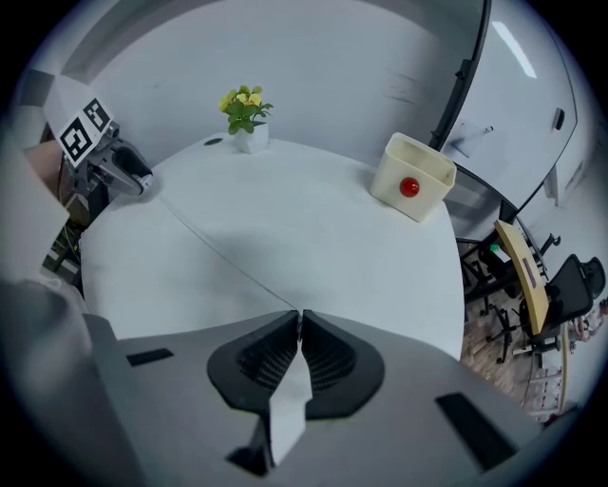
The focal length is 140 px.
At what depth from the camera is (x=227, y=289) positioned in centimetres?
13.6

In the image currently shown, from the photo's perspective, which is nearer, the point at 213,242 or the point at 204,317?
the point at 204,317

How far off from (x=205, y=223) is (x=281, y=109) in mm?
604

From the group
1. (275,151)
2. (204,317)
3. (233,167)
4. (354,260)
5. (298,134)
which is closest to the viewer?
(204,317)

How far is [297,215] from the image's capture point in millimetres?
202

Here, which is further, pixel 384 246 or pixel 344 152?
pixel 344 152

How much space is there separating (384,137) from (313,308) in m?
0.803

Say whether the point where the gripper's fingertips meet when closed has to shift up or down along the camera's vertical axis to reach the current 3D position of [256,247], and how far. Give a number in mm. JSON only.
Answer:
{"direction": "up", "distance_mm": 45}

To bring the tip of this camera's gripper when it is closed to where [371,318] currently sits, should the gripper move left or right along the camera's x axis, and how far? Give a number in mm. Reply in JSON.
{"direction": "right", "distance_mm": 76}

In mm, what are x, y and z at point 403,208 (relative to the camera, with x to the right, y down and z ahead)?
(170, -55, 214)

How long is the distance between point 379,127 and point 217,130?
759mm

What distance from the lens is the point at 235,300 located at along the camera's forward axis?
0.131m

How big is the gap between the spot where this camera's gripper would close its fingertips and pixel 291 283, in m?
0.040

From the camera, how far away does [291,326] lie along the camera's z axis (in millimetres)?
96

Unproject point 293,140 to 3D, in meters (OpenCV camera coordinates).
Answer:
(-0.052, -0.477, 0.595)

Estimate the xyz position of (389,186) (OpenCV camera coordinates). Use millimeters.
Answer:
(140, -90, 209)

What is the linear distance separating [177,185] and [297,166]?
0.268 metres

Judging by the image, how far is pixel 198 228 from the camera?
0.178 meters

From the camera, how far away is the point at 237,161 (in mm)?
296

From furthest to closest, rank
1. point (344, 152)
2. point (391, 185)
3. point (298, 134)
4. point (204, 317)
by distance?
point (344, 152), point (298, 134), point (391, 185), point (204, 317)

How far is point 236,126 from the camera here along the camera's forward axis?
236mm

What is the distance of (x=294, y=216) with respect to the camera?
0.660 ft

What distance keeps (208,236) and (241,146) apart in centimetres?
27.1

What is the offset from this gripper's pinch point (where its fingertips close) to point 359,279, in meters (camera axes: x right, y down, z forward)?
(0.069, -0.010, 0.046)

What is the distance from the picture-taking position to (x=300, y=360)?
0.369 ft

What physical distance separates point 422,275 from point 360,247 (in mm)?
95

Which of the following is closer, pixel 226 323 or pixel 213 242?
pixel 226 323
